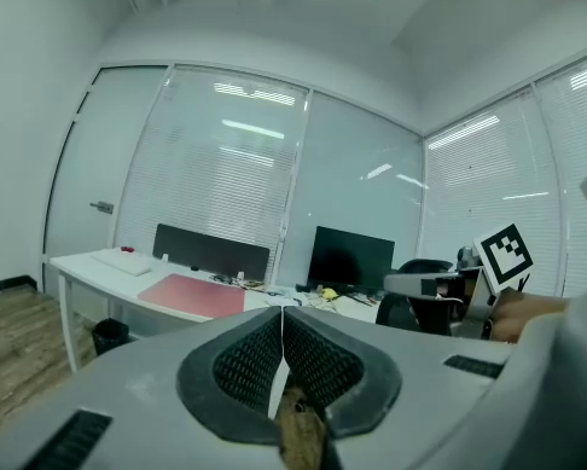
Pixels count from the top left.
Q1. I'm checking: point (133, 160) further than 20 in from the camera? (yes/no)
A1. Yes

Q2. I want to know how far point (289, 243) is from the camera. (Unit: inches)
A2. 50.3 in

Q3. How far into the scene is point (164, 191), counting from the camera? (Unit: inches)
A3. 41.9 in

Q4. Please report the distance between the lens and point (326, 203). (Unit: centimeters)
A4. 132.8 cm

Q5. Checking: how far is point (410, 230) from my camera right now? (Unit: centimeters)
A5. 151.9 cm

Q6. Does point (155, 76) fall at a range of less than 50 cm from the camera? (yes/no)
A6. No

